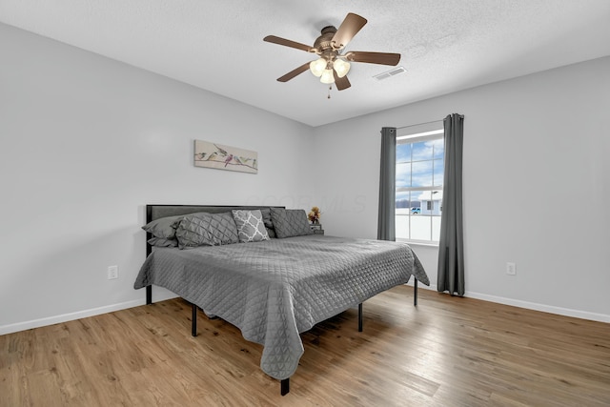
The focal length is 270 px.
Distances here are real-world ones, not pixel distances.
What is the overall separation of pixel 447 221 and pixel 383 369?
2.17 meters

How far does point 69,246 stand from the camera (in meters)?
2.39

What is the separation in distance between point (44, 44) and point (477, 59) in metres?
3.92

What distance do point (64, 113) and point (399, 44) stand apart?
120 inches

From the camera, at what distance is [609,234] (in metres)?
2.45

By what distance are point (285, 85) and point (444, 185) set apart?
2303mm

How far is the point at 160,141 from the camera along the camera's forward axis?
296cm

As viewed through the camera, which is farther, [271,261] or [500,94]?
[500,94]

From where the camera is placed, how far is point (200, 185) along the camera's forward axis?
3303 millimetres

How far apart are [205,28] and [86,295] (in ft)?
8.51

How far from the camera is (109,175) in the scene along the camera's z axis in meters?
2.61

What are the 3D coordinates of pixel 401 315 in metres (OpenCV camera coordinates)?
(0.95, 1.10, 2.62)

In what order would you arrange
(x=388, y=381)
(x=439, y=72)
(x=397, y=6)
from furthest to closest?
(x=439, y=72) > (x=397, y=6) > (x=388, y=381)

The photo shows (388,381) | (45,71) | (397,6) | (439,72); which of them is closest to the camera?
(388,381)

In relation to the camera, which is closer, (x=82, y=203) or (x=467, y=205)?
(x=82, y=203)

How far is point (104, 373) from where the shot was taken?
165cm

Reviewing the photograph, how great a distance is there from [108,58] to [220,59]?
111 cm

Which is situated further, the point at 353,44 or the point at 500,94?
the point at 500,94

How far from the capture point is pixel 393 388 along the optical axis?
60.0 inches

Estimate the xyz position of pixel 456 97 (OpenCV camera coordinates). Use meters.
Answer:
(1.88, -1.32, 3.31)

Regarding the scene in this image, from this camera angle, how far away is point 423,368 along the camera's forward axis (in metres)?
1.72

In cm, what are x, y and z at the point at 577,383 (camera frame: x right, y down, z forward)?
(162, 107, 158)

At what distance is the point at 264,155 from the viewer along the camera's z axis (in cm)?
405
